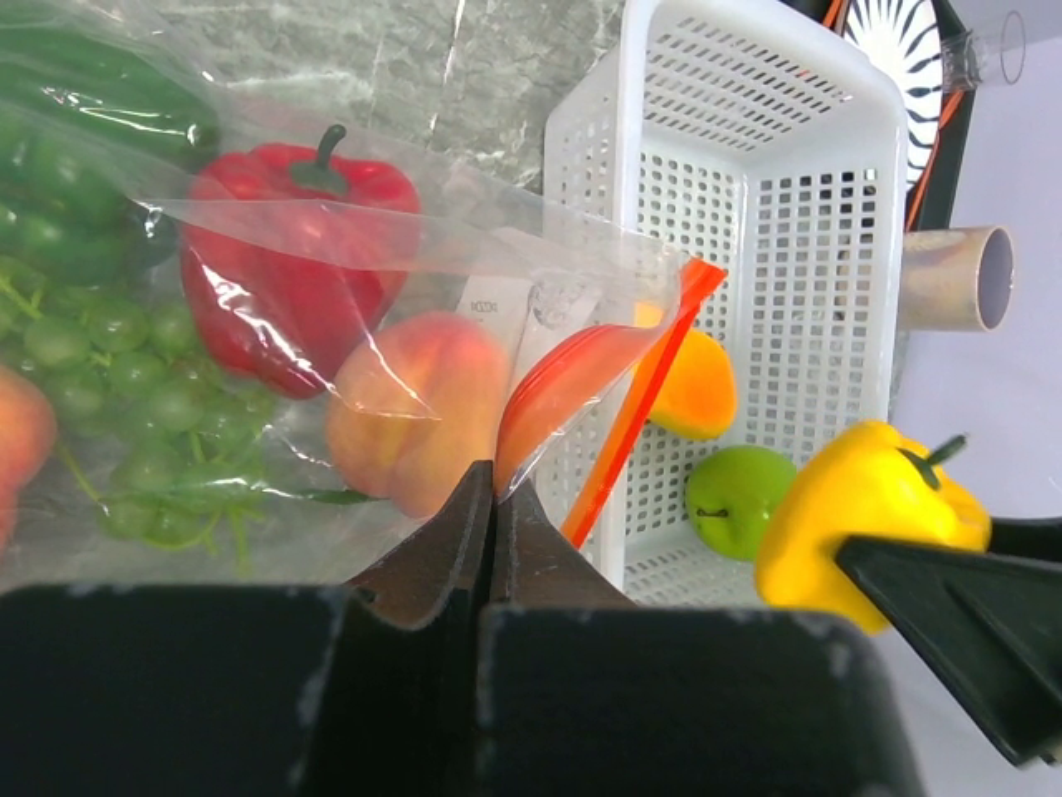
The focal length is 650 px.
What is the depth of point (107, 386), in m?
0.231
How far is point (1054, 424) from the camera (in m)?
0.633
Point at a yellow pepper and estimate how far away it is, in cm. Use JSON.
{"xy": [875, 482], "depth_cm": 23.6}
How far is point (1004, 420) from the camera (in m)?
0.664
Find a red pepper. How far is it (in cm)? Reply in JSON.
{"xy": [282, 311], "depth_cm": 23.9}
